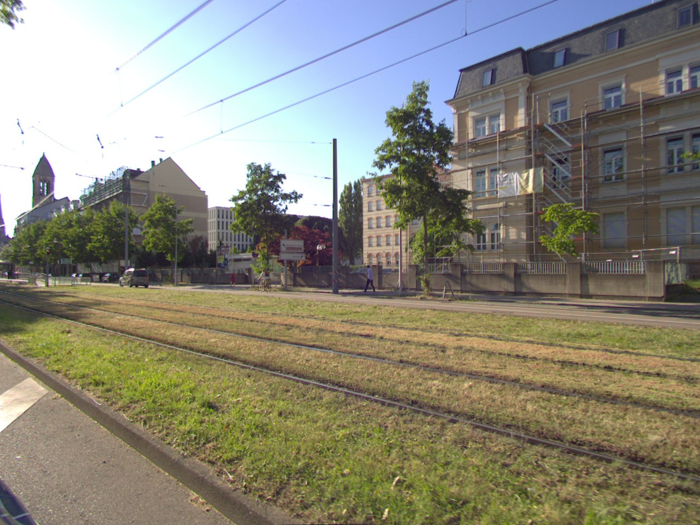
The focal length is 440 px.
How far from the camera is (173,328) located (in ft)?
31.5

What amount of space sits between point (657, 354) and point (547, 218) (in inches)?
849

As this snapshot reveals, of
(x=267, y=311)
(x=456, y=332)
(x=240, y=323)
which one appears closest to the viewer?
(x=456, y=332)

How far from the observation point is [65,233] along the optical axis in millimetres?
73534

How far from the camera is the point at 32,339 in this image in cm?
795

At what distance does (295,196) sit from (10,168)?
20.6 m

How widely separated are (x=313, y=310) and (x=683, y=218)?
24.9 meters

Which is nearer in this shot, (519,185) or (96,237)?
(519,185)

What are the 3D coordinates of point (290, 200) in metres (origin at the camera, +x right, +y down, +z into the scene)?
(-4.91, -4.93, 35.53)

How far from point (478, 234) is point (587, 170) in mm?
8633

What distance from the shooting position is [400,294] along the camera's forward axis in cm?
2918

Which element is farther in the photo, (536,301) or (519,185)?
(519,185)

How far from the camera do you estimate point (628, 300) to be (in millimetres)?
21196

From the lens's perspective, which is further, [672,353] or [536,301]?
[536,301]

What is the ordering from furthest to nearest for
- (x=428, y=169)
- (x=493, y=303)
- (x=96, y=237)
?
1. (x=96, y=237)
2. (x=428, y=169)
3. (x=493, y=303)

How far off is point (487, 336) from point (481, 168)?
97.0 feet

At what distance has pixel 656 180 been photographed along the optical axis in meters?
28.0

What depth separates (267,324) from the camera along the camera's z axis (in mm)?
9980

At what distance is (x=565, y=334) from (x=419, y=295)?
16087mm

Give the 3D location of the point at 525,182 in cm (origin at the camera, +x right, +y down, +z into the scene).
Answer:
(1248, -557, 3170)

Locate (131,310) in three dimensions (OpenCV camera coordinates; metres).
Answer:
(-7.53, 1.60, 14.67)

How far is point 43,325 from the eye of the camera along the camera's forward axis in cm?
999

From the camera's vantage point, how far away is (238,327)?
32.4ft
